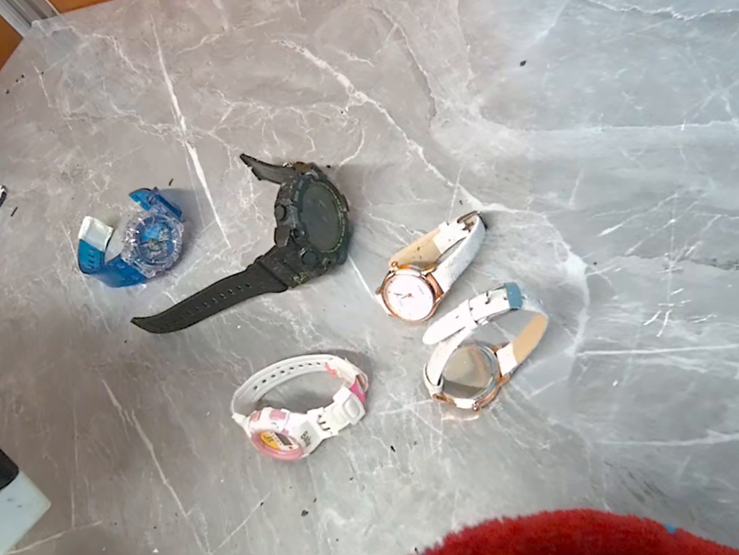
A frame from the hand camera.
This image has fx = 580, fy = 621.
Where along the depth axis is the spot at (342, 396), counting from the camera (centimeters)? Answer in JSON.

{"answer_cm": 27.5}

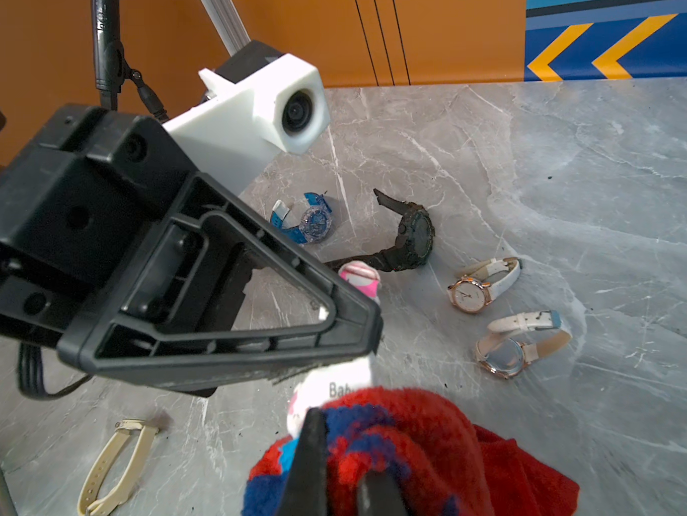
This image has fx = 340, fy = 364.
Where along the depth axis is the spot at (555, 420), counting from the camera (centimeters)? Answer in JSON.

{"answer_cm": 23.0}

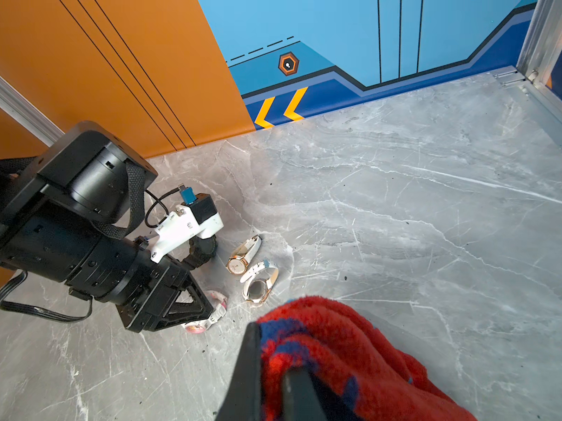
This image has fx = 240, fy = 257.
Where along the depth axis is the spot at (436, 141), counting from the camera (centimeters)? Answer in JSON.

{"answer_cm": 39.1}

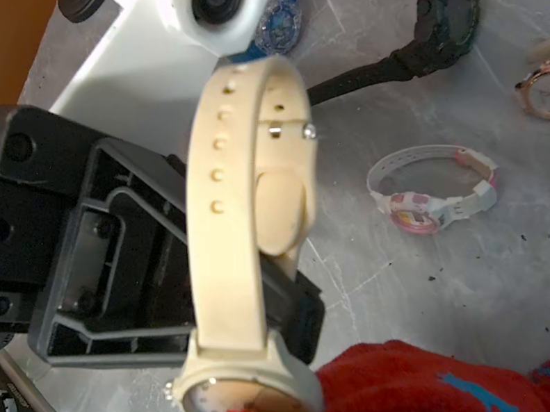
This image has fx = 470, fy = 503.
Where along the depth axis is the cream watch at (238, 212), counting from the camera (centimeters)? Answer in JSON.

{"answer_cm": 8.3}

